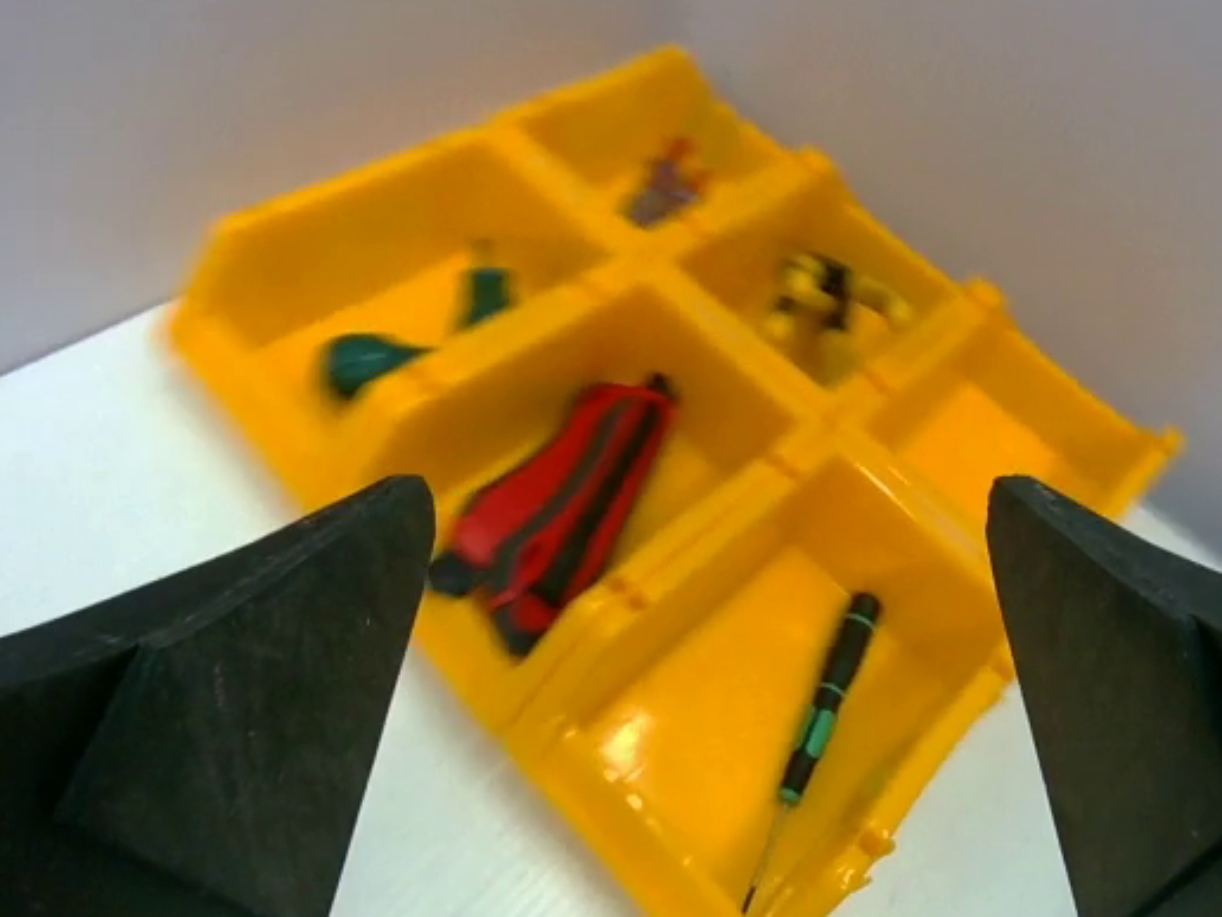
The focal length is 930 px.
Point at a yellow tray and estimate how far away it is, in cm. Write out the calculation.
Position in the image: (796, 494)
Edge pixels: (298, 191), (970, 724)
Size in the image = √((970 - 298)² + (724 - 191)²) = 858 px
Physical size ≈ 36.0 cm
Distance = focal length · physical size / size in the image = 930 · 36.0 / 858 = 39.0 cm
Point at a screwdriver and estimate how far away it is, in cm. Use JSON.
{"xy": [849, 643], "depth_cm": 40.3}
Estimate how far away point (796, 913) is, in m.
0.287
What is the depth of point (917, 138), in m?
0.530
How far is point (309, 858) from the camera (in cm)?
11.0
